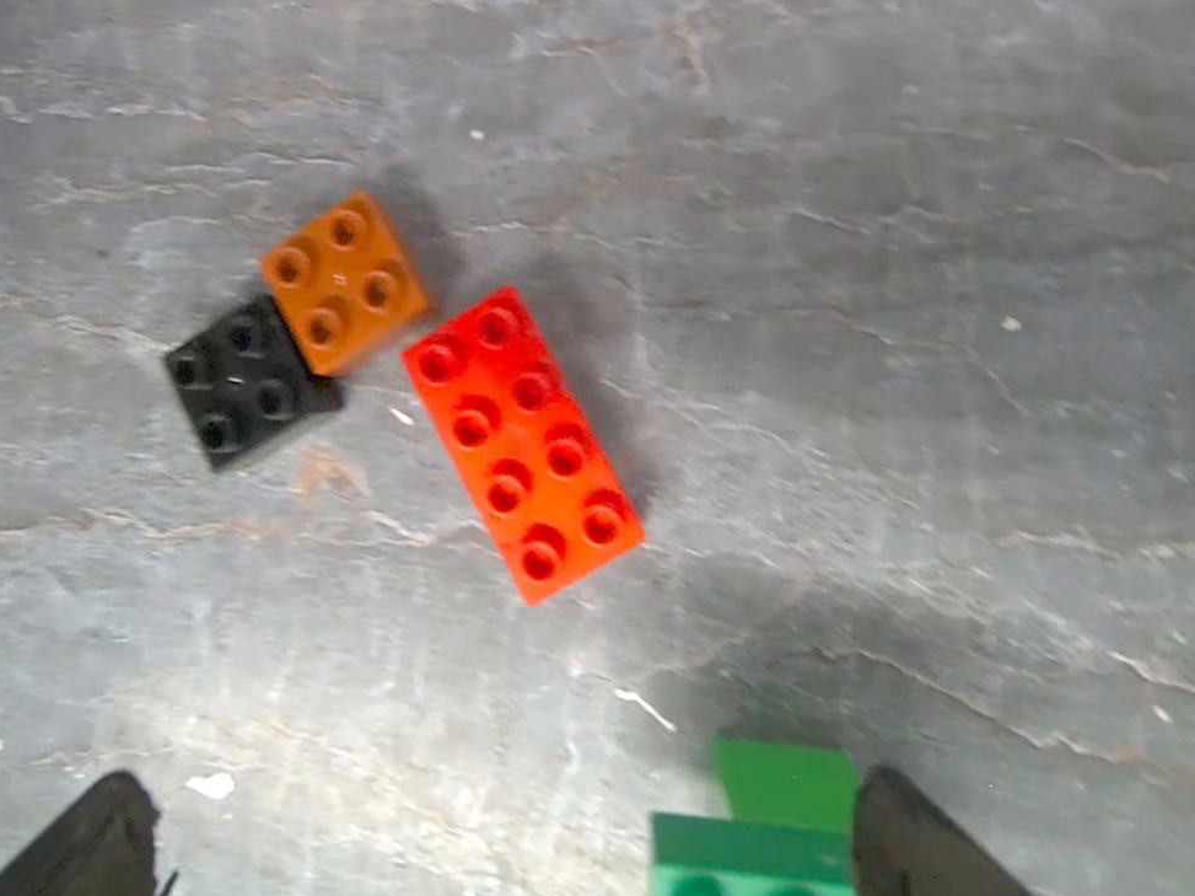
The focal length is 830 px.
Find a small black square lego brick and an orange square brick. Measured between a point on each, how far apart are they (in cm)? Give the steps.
Small black square lego brick: pixel (245, 385), depth ≈ 20.3 cm
Orange square brick: pixel (343, 277), depth ≈ 20.1 cm
Offset across the image ≈ 3.5 cm
Depth offset = 20.3 − 20.1 = 0.2 cm
Total distance = √(offset across the image² + depth offset²) = √(3.5² + 0.2²) = 3.5 cm
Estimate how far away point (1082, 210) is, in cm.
19.6
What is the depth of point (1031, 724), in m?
0.192
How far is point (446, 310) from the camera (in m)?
0.217
